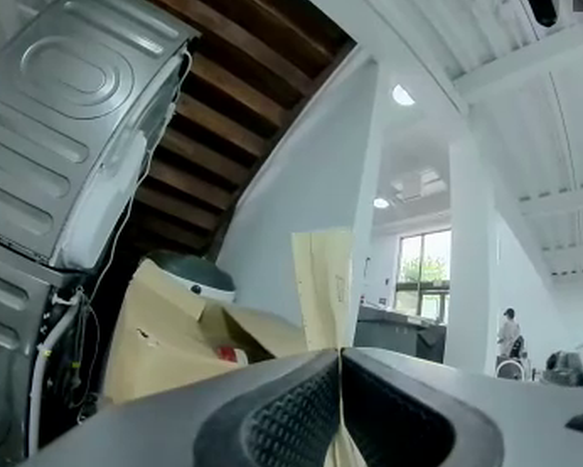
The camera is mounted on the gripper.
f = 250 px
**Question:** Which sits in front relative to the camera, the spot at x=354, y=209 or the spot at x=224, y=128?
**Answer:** spot at x=354, y=209

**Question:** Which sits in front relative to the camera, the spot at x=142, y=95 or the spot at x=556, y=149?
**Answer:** spot at x=142, y=95

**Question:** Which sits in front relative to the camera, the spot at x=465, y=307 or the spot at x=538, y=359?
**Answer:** spot at x=465, y=307

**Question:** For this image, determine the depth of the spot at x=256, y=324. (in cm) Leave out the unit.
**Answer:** 76.8

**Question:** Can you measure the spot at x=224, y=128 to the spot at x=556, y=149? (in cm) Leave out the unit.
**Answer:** 275.8

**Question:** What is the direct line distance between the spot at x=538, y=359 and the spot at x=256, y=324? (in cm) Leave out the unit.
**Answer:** 619.7

